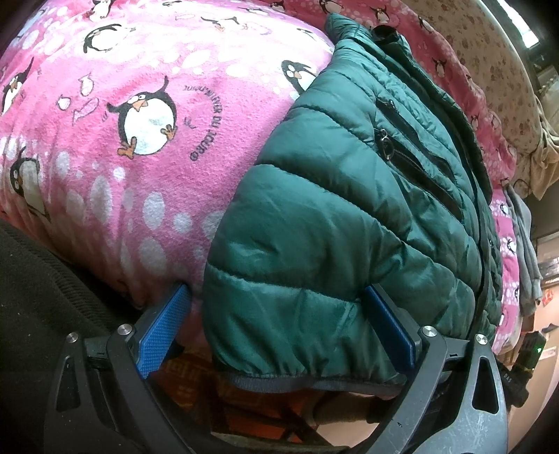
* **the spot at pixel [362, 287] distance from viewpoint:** 0.096 m
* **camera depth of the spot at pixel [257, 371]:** 0.076 m
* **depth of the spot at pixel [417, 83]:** 0.197 m
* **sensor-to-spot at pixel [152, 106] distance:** 0.090 m
